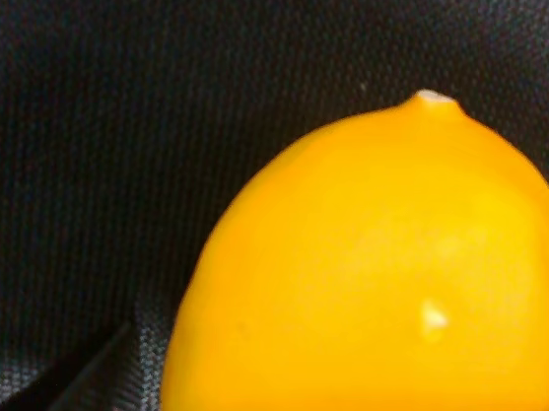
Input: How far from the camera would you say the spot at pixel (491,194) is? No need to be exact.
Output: 8 cm, roughly.
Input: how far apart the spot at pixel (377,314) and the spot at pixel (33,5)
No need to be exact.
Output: Just about 8 cm.
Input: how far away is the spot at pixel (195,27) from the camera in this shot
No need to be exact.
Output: Estimated at 11 cm.
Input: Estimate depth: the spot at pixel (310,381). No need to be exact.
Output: Approximately 7 cm.
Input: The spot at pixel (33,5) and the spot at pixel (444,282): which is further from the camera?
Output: That would be the spot at pixel (33,5).
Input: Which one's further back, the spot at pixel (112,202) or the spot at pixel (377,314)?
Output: My answer is the spot at pixel (112,202).
